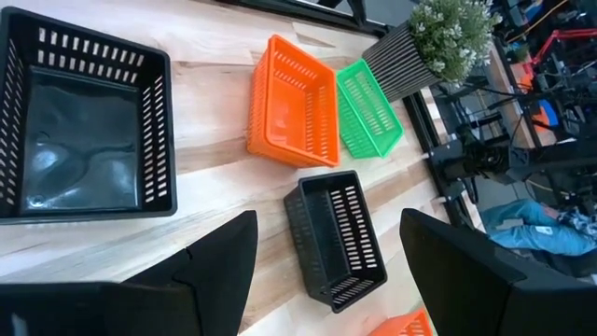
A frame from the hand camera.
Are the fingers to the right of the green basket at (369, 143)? no
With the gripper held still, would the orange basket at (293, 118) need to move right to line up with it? yes
